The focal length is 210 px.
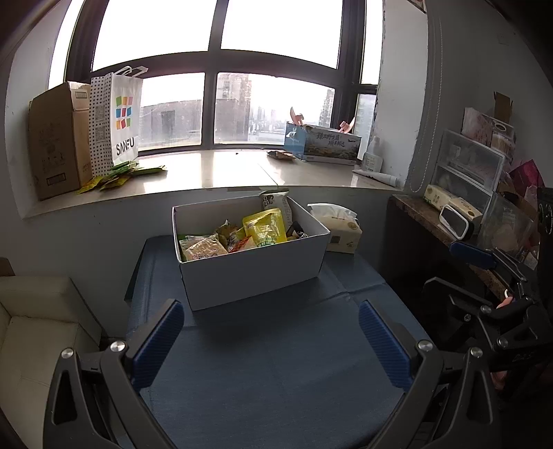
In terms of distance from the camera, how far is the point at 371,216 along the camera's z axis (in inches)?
29.95

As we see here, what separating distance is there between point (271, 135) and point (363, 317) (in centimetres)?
111.5

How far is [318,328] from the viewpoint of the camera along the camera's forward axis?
362mm

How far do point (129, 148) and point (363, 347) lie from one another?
3.521 ft

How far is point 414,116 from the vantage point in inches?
23.44

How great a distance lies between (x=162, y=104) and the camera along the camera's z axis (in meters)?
0.77

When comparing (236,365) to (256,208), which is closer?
(236,365)

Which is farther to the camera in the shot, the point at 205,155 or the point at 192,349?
the point at 205,155

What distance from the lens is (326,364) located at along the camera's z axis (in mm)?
302

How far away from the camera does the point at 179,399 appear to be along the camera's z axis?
0.733ft

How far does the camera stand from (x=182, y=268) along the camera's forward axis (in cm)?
30.3

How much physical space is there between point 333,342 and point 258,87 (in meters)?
1.10

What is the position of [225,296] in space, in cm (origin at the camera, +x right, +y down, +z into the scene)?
(-8.8, 10.7, 38.0)

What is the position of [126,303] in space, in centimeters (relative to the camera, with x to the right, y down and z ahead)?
(-55.1, 23.9, 63.4)

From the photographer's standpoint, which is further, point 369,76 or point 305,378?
point 369,76

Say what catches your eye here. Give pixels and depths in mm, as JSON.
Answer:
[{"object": "tall white packet", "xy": [276, 204], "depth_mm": 504}, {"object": "blue tabletop", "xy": [276, 372], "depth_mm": 285}]

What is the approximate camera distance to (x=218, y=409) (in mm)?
222

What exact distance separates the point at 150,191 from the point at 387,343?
577mm
